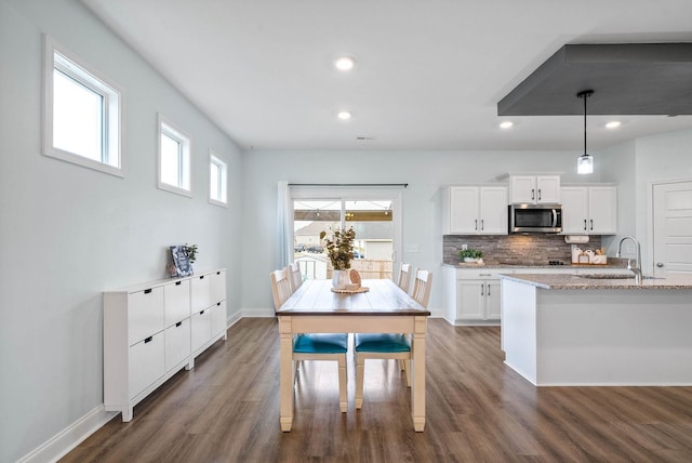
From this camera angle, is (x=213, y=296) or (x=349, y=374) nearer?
(x=349, y=374)

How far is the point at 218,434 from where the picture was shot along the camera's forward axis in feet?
7.69

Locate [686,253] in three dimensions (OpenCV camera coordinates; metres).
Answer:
(4.32, 0.28, 4.78)

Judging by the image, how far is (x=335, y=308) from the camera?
2.45 meters

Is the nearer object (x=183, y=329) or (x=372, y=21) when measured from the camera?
(x=372, y=21)

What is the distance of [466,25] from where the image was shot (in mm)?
2477

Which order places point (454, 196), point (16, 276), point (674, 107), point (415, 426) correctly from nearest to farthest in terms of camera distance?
point (16, 276) < point (415, 426) < point (674, 107) < point (454, 196)

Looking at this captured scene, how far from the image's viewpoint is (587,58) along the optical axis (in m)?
2.73

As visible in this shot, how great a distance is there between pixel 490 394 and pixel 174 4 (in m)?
3.50

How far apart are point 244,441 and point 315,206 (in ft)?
13.5

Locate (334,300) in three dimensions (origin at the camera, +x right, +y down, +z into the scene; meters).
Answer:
(-0.08, 0.51, 2.80)

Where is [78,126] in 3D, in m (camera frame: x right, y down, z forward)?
(-1.72, -0.68, 2.42)

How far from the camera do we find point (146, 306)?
2662 mm

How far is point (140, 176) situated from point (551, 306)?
3544mm

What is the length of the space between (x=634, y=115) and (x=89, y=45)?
5.09 m

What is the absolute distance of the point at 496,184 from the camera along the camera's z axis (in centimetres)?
552

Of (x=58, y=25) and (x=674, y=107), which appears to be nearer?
(x=58, y=25)

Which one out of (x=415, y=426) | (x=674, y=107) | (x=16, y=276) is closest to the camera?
(x=16, y=276)

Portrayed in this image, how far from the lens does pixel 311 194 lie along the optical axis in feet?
19.5

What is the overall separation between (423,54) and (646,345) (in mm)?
3013

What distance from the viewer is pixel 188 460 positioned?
2.07m

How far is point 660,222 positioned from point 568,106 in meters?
2.66

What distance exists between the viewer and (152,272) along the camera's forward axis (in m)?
3.18
